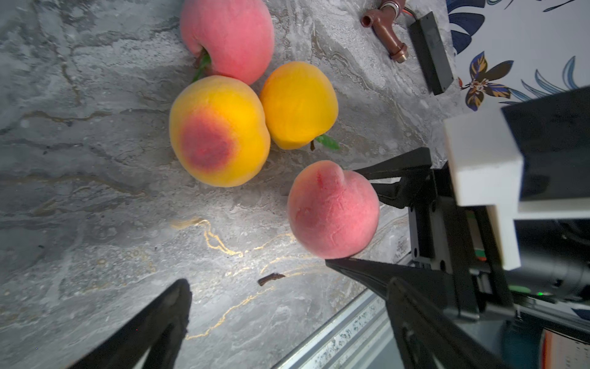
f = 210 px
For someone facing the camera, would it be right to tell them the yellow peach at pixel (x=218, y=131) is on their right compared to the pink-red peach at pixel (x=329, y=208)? yes
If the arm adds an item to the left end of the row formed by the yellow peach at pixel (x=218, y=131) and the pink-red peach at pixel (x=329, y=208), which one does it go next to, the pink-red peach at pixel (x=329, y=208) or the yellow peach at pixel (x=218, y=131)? the yellow peach
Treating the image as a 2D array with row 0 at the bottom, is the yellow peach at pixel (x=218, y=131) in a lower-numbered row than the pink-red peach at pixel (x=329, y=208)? no
